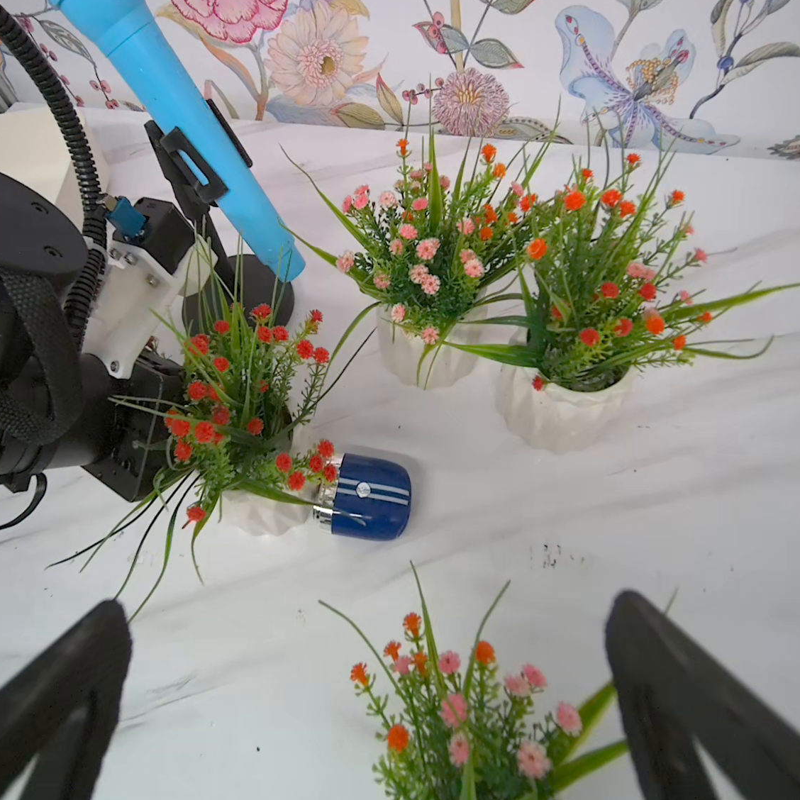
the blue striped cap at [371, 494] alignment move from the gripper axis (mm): right: 5 and down: 144
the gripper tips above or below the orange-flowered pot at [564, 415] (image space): below
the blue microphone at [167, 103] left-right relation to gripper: left
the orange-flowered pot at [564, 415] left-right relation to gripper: right
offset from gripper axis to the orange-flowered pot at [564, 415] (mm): right: 142 and down: 92
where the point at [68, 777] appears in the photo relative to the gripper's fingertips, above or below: below
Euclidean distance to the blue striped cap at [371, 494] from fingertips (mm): 252
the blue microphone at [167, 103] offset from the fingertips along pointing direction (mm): 260
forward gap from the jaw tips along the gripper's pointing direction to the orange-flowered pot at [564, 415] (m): 0.225
